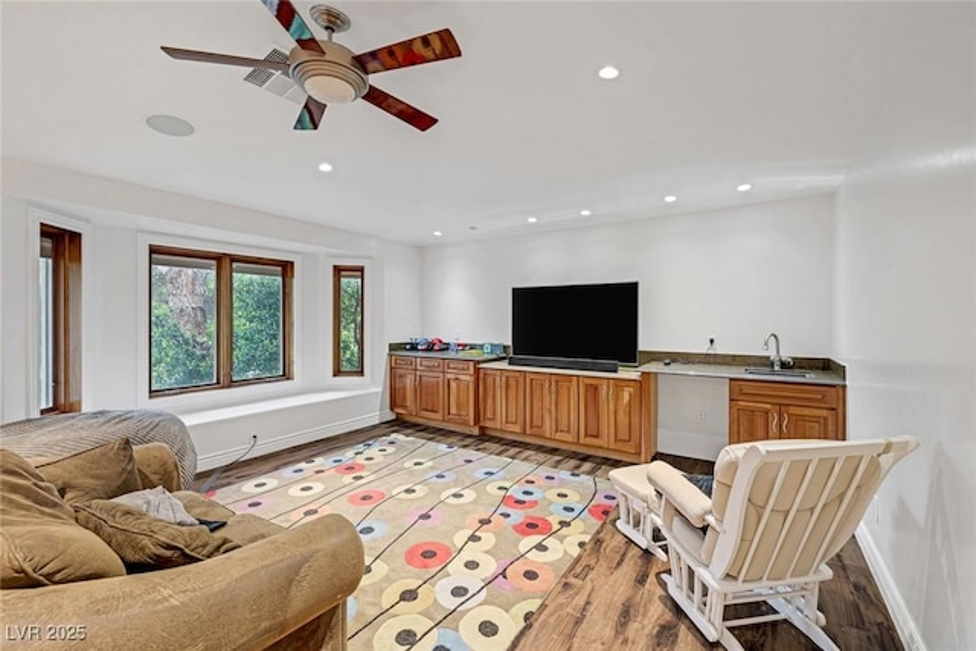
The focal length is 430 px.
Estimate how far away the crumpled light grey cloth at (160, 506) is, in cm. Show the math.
Edge pixels: (121, 495), (199, 524)
True span: about 33.3 cm
Span in pixels = sqrt((199 - 121)^2 + (524 - 495)^2) = 83 px
Distance = focal length * true span / span in pixels = 430 * 33.3 / 83 = 172.5 cm
